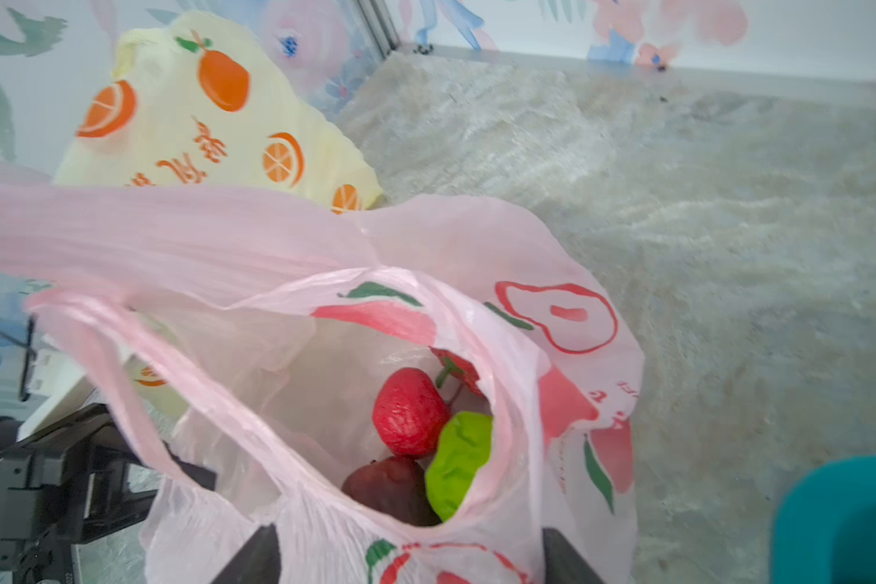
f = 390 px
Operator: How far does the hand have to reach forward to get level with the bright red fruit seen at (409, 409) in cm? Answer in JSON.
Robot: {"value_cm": 15.0}
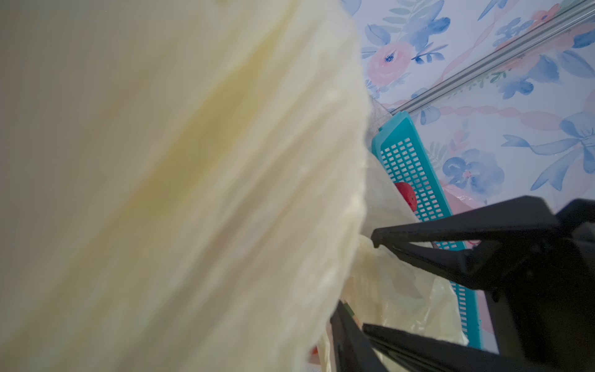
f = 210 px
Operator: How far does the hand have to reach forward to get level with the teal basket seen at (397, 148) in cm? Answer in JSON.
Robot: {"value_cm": 36.3}
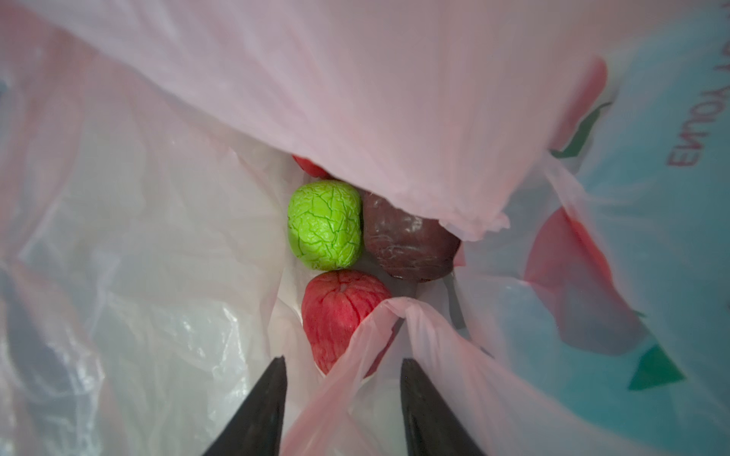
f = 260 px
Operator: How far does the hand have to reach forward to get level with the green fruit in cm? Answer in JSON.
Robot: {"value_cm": 12.3}
